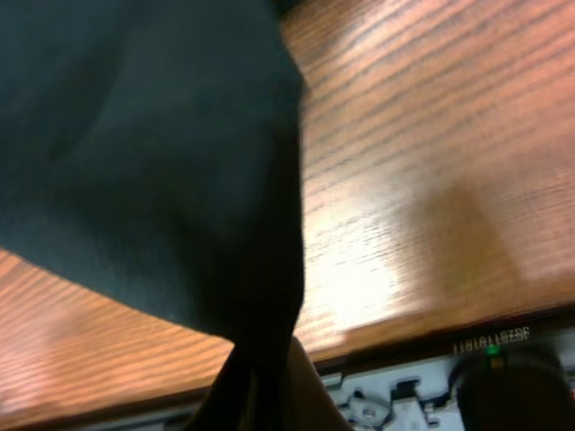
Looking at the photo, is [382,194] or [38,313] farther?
[38,313]

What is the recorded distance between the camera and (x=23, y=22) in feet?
0.751

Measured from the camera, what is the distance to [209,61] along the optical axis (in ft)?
0.733

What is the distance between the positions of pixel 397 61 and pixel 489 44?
0.147ft

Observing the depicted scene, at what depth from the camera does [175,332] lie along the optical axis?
12.39 inches

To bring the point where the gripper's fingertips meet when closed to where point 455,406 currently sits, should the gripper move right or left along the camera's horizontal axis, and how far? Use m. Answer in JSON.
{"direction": "right", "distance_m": 0.091}

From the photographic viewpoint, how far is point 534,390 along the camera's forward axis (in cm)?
22.5

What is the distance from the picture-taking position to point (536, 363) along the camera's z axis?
0.835 feet

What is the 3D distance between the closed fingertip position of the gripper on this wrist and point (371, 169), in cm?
16.3

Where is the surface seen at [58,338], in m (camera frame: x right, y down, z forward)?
(-0.210, 0.112, 0.342)

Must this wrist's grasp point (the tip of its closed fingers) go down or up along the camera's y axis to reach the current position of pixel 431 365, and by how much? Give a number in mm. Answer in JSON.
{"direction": "down", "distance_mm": 56}

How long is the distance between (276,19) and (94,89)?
12.5cm

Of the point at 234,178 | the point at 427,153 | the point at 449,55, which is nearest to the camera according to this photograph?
the point at 449,55

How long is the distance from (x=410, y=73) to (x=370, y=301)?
0.149 m

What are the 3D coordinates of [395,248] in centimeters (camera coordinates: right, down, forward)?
(6.9, 2.1, 25.4)

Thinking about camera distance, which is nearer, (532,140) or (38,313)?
(532,140)

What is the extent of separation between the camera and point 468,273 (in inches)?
9.95

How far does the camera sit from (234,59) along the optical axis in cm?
22.1

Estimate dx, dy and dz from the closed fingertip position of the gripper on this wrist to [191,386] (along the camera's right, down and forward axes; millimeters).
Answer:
(-80, 115, 242)

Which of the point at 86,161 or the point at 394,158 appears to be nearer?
the point at 394,158

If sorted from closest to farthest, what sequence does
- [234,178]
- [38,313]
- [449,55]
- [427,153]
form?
[449,55] → [427,153] → [234,178] → [38,313]

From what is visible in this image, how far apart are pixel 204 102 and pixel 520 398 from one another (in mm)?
245

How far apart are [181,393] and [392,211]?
0.247 m

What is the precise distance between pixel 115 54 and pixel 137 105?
0.032 meters

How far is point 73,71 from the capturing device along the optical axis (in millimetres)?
239

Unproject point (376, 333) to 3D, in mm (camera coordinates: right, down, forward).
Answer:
(59, 79, 263)

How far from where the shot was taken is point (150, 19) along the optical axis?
0.216 meters
